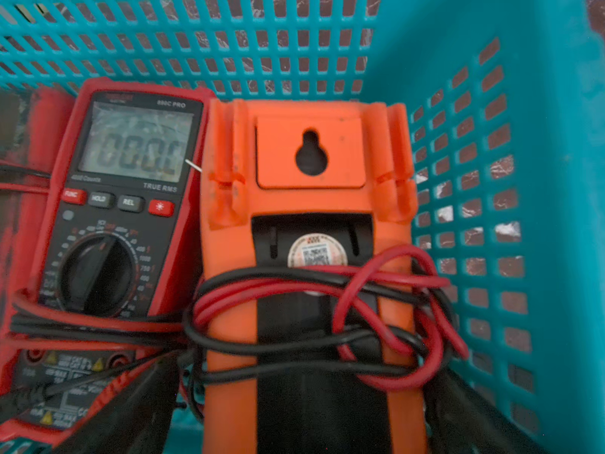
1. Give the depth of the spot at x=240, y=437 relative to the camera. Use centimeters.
roughly 7.5 cm
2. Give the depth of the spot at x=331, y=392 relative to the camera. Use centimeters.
roughly 8.0 cm
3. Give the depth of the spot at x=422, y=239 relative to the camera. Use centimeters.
roughly 13.5 cm
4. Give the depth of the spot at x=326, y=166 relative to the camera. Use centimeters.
roughly 9.2 cm
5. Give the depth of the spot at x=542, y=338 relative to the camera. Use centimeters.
roughly 7.7 cm
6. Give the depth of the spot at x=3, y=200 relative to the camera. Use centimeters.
roughly 13.9 cm
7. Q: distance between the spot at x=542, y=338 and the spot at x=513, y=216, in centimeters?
roughly 3.5 cm
